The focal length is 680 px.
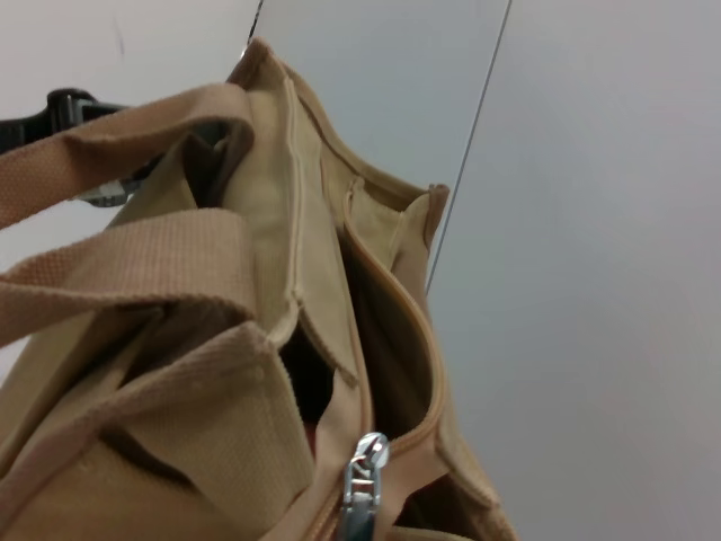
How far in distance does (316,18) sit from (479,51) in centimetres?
26.4

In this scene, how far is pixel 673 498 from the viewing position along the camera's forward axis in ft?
1.703

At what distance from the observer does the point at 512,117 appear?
67.2cm

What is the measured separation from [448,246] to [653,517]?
29.7 centimetres

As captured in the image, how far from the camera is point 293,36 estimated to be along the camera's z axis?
0.900 m

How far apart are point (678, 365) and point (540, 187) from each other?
20.0 centimetres

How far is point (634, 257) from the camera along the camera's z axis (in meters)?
0.572

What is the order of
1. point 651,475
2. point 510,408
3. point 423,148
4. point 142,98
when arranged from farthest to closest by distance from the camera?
point 142,98, point 423,148, point 510,408, point 651,475

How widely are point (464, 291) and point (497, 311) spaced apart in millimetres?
41

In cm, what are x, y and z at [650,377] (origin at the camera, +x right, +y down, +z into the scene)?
(22.4, 8.3, 54.5)

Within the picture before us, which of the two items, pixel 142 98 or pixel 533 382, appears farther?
pixel 142 98

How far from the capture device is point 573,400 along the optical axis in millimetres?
576

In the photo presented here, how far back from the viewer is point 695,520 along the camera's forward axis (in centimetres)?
50.8

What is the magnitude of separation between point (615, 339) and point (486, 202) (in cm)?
18.3

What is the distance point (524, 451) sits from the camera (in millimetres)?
592

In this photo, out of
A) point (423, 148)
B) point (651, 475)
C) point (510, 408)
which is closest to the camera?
point (651, 475)

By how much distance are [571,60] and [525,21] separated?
7.3 cm

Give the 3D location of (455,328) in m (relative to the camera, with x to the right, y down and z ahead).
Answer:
(0.084, 0.054, 0.656)

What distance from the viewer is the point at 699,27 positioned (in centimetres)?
58.5

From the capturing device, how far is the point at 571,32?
65.6 centimetres

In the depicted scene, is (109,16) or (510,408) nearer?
(510,408)

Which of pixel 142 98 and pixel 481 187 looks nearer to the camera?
pixel 481 187

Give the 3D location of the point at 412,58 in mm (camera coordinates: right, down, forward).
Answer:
(50, -240, 766)
